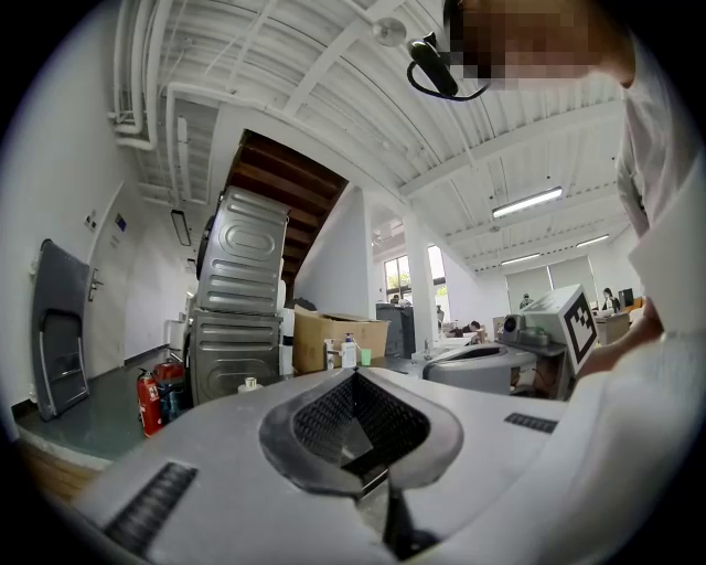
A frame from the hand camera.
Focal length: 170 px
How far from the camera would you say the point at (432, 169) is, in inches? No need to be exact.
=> about 70 inches
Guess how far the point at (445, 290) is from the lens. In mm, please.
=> about 5658 millimetres
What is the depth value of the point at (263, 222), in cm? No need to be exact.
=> about 103 centimetres
